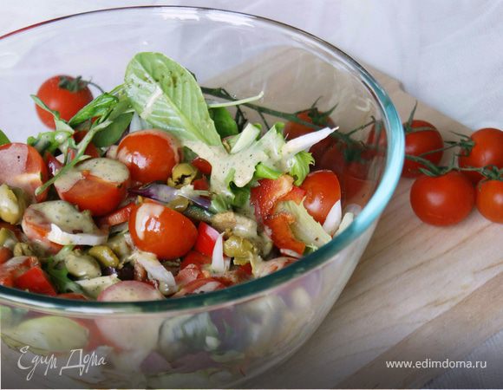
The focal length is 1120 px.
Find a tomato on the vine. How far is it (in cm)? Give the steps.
Position in the image: (442, 198)
Endpoints: (410, 201), (474, 195)
Apparent size = √((474 − 410)² + (201 − 195)²) = 64 px
True size ≈ 3.0 cm
Distance from the camera = focal length × true size ÷ apparent size = 1120 × 3.0 ÷ 64 = 52.5 cm
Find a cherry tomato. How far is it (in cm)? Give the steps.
Position in the image: (94, 185)
Endpoints: (56, 189), (128, 182)
Apparent size = √((128 − 56)² + (189 − 182)²) = 72 px
True size ≈ 3.1 cm
Distance from the camera = focal length × true size ÷ apparent size = 1120 × 3.1 ÷ 72 = 48.2 cm
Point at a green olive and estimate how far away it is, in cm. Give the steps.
Position in the image: (82, 265)
Endpoints: (65, 258), (101, 274)
Apparent size = √((101 − 65)² + (274 − 258)²) = 39 px
True size ≈ 1.5 cm
Distance from the camera = focal length × true size ÷ apparent size = 1120 × 1.5 ÷ 39 = 43.1 cm
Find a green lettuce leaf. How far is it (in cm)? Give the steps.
Position in the image: (169, 99)
Endpoints: (131, 60), (222, 148)
Apparent size = √((222 − 131)² + (148 − 60)²) = 127 px
True size ≈ 5.6 cm
Distance from the camera = focal length × true size ÷ apparent size = 1120 × 5.6 ÷ 127 = 49.4 cm
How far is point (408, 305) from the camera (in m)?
0.480
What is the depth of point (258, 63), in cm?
53.4
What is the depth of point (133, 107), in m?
0.505
